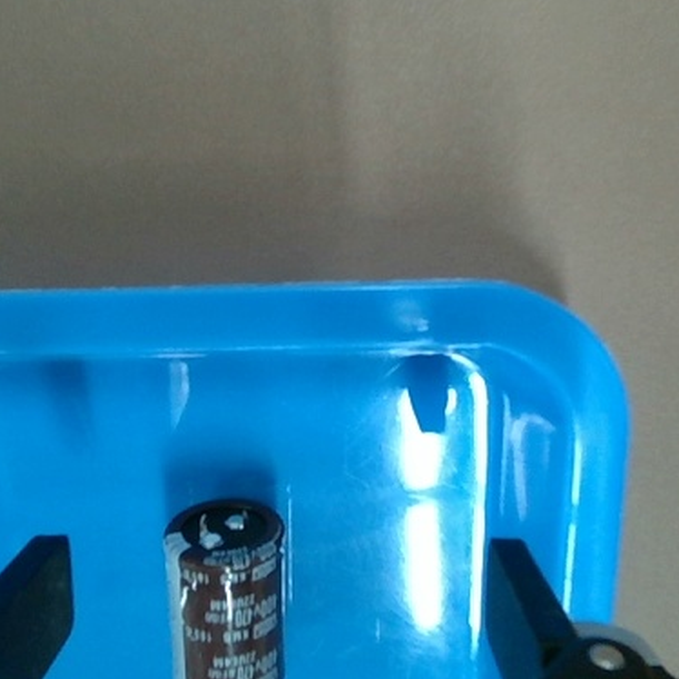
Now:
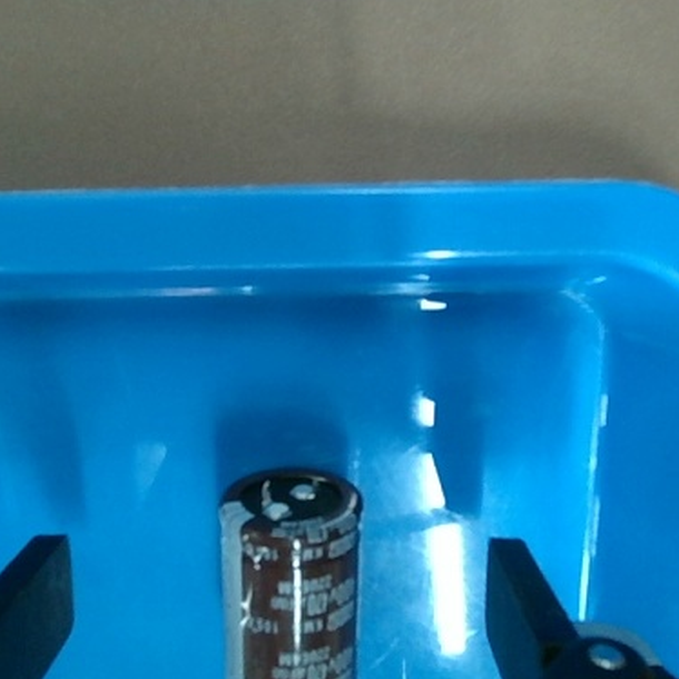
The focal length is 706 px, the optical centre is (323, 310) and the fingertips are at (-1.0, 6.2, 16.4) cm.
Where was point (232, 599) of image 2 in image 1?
[175, 614]
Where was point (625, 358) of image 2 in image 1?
[503, 411]
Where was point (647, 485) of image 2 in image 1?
[517, 514]
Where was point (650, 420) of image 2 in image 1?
[520, 463]
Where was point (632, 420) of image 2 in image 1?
[507, 462]
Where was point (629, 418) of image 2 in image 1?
[504, 460]
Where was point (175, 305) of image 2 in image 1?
[145, 369]
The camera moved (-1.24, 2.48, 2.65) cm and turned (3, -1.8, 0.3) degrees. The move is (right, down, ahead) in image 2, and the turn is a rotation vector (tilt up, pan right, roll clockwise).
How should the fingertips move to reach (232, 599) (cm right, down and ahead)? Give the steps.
Same point in image 1: (175, 614)
Lens distortion: small
Without the rotation = (175, 614) rotated by (-3, 1.8, -0.3) degrees = (196, 658)
Shift in y = 658 - 599 = 59 px
Pixels from centre = 658 - 310 = 348 px
Depth = (focal length · move down - pixels from centre · move ahead) / shift = (706 · 2.48 - 348 · 2.65) / 59 = (1750.88 - 922.2) / 59 = 828.68 / 59 = 14.0 cm
Right of the camera = (x - centre x) · depth / focal length = (232 - 323) · 14.0 / 706 = -1.8 cm
Down from the camera = (y - centre y) · depth / focal length = (599 - 310) · 14.0 / 706 = 5.7 cm
From the fingertips = (right, down, depth) - fingertips = (-1.8, 5.7, 14.0) - (-1.0, 6.2, 16.4) = (-0.8, -0.5, -2.4) cm
Would closing now pinch that exact spot? yes
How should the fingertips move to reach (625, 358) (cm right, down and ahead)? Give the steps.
Same point in image 1: (503, 411)
Lens distortion: small
Without the rotation = (503, 411) rotated by (-3, 1.8, -0.3) degrees = (529, 449)
Shift in x = 529 - 625 = -96 px
Pixels from centre = 529 - 323 = 206 px
Depth = (focal length · move right - pixels from centre · move ahead) / shift = (706 · (-1.24) - 206 · 2.65) / (-96) = (-875.44 - 545.9) / (-96) = -1421.34 / (-96) = 14.8 cm
Right of the camera = (x - centre x) · depth / focal length = (625 - 323) · 14.8 / 706 = 6.3 cm
Down from the camera = (y - centre y) · depth / focal length = (358 - 310) · 14.8 / 706 = 1.0 cm
From the fingertips = (right, down, depth) - fingertips = (6.3, 1.0, 14.8) - (-1.0, 6.2, 16.4) = (7.3, -5.2, -1.6) cm
Would closing now pinch that exact spot? no
